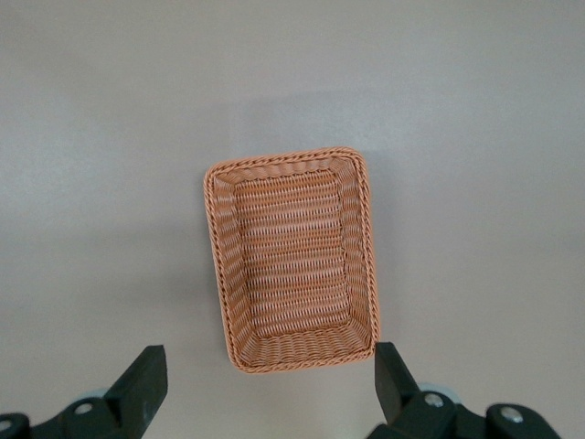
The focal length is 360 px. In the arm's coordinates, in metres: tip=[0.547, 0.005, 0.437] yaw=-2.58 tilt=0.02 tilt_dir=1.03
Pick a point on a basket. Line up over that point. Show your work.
Basket: pixel (289, 219)
Where the gripper would land: (290, 225)
Gap right in the image ≈ -0.002 m
Gap up in the image ≈ 0.008 m
Image right, in the arm's axes = (cos(yaw), sin(yaw)) = (cos(-2.58), sin(-2.58)) = (-0.846, -0.533)
Image up, in the arm's axes = (-sin(yaw), cos(yaw)) = (0.533, -0.846)
Move = gap right × image right + gap up × image up = -0.002 × (-0.846, -0.533) + 0.008 × (0.533, -0.846) = (0.006, -0.006) m
New position = tip + move = (0.547, 0.005) + (0.006, -0.006) = (0.553, -0.001) m
Length of the move = √(0.006² + (-0.006)²) = 0.008 m
Lined up before moving (within 0.02 m)? 0.008 < 0.02, so yes
